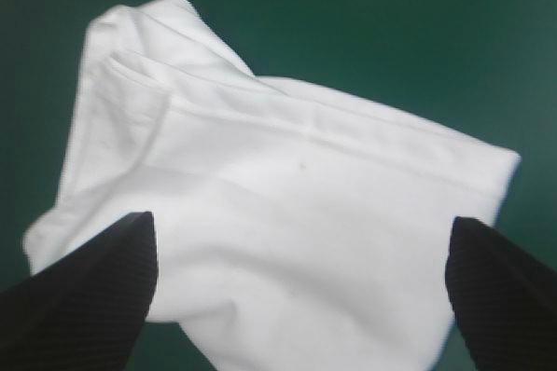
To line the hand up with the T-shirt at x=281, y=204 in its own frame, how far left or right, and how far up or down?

To center the T-shirt at x=281, y=204 on the tool axis, the gripper moves 11 millimetres to the left and 63 millimetres down.

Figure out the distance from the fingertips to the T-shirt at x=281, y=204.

Measured from the fingertips, the T-shirt at x=281, y=204 is 144 millimetres away.

